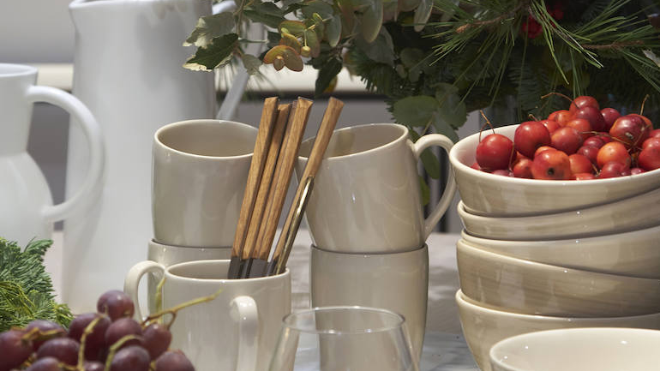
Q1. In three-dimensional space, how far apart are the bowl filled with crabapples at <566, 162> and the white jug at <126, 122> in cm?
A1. roughly 38.9 cm

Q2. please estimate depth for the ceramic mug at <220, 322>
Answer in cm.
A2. Roughly 106.0 cm.

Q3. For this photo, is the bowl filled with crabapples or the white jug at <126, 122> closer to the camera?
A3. Looks like the bowl filled with crabapples.

